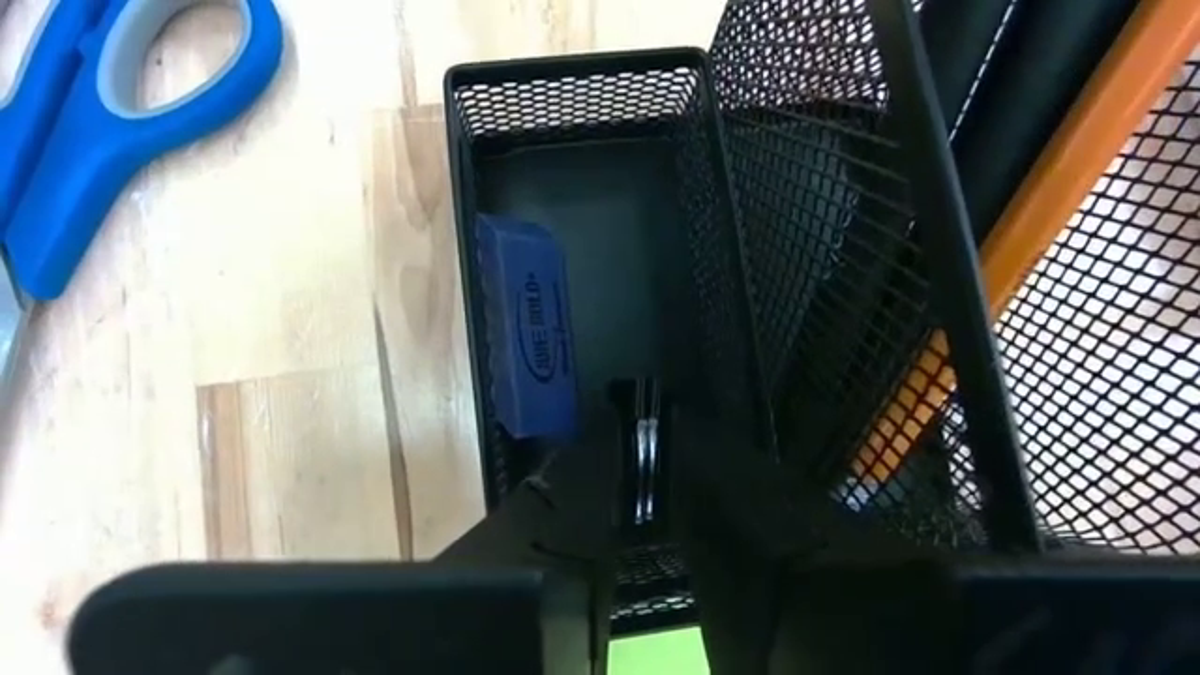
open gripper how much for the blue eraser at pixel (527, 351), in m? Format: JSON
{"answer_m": 0.018}

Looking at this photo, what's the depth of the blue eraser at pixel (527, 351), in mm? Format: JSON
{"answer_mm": 131}

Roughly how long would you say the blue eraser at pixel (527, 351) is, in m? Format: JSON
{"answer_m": 0.047}

